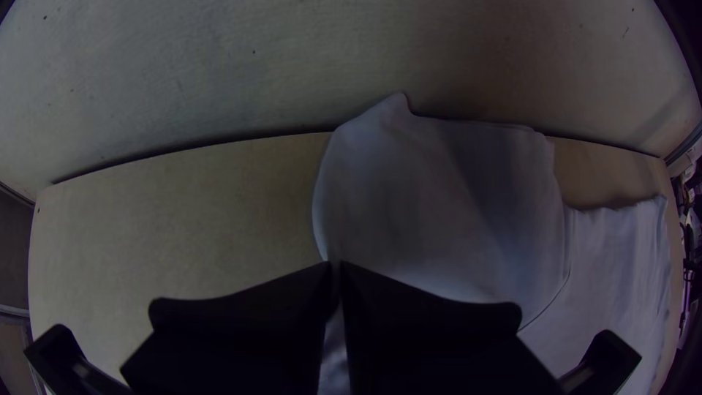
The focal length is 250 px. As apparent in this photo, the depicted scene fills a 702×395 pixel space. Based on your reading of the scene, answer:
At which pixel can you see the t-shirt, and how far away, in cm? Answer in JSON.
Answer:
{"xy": [439, 198], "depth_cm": 15.0}

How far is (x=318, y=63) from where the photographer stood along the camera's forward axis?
0.121 metres

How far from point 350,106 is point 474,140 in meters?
0.094

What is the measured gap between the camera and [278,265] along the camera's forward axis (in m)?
0.125

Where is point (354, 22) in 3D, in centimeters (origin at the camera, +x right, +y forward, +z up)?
(0.9, 9.8, 8.5)

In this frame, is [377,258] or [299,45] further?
[377,258]

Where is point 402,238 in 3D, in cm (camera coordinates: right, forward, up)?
(3.9, 14.1, -2.2)

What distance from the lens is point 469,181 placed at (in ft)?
0.515

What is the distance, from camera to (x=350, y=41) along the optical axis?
0.358ft

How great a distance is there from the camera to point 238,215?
13.3 cm

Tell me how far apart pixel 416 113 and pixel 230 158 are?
0.127m

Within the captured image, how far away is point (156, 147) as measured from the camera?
0.165 metres

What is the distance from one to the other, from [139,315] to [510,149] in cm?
29.0

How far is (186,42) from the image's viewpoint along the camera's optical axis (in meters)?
0.093

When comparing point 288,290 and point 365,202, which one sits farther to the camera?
point 365,202

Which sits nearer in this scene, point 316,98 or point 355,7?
point 355,7

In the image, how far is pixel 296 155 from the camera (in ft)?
0.480

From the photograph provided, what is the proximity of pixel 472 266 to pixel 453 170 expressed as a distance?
2.56 inches
